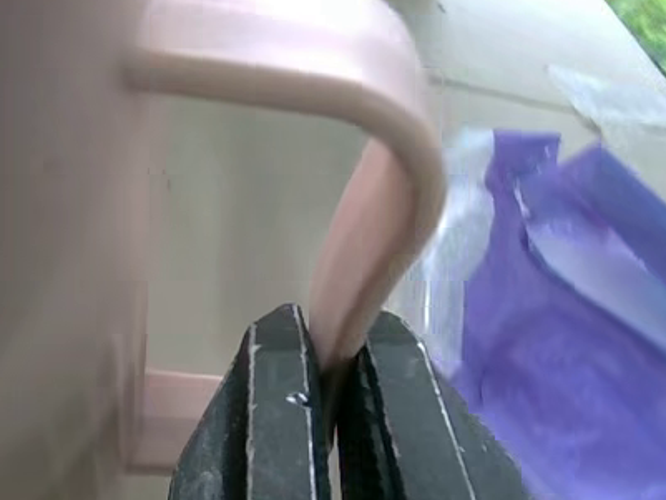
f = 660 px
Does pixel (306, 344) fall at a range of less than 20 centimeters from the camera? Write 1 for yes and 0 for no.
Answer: 1
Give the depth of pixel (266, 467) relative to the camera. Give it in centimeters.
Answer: approx. 6.1 centimeters
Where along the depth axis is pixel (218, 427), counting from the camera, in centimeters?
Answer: approx. 6.6 centimeters
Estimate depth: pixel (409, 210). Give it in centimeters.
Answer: approx. 6.3 centimeters
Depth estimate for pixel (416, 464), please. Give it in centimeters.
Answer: approx. 6.4 centimeters
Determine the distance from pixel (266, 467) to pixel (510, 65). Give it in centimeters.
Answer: approx. 31.1 centimeters
